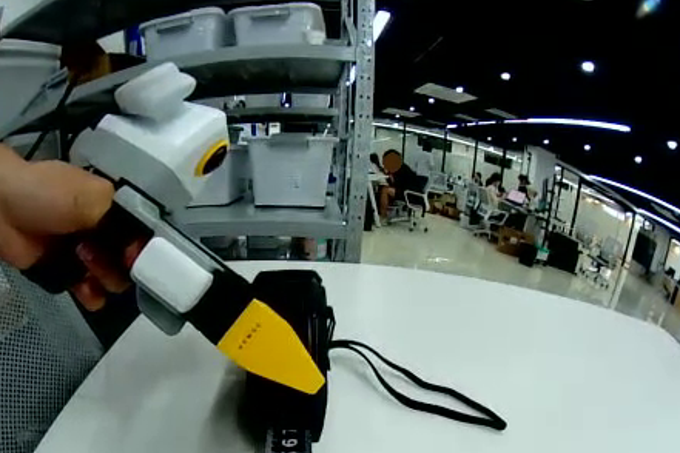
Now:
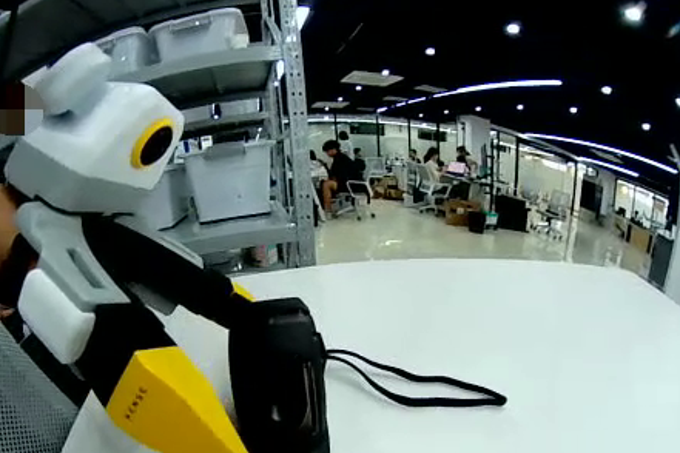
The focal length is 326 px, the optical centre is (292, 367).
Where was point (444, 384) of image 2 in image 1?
[450, 396]
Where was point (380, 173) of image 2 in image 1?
[440, 189]
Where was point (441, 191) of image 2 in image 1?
[498, 218]
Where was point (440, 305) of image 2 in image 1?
[465, 323]
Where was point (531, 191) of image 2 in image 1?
[585, 234]
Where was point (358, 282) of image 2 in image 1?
[392, 287]
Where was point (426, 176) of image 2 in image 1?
[485, 200]
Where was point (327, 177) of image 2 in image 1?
[387, 184]
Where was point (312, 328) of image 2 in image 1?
[327, 313]
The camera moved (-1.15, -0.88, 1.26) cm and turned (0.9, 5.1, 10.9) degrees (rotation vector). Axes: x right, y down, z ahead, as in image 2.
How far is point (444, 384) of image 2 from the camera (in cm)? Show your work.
In image 1: (450, 396)
Lens distortion: too large to triangulate
Depth by eye: about 23.1 cm
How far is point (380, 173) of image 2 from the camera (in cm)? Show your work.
In image 1: (440, 189)
Lens distortion: too large to triangulate
Depth by eye: about 505.4 cm
